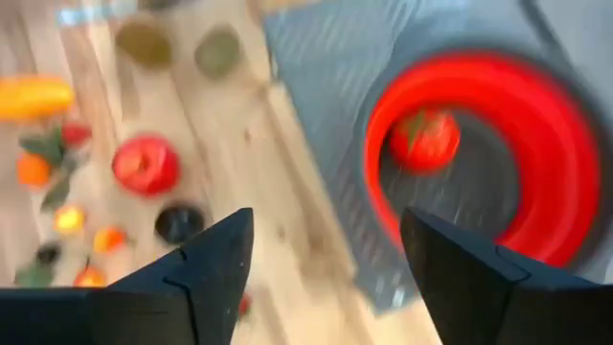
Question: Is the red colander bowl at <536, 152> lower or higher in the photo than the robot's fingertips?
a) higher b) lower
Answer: a)

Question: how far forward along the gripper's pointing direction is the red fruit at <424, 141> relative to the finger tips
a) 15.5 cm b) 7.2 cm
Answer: a)

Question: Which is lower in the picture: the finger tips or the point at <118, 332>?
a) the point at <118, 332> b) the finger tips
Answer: a)

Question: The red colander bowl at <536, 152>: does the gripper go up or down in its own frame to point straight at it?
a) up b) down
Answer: b)

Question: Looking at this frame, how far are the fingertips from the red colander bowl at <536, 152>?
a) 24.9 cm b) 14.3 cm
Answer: a)

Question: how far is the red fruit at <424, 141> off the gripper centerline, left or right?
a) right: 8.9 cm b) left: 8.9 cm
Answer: a)

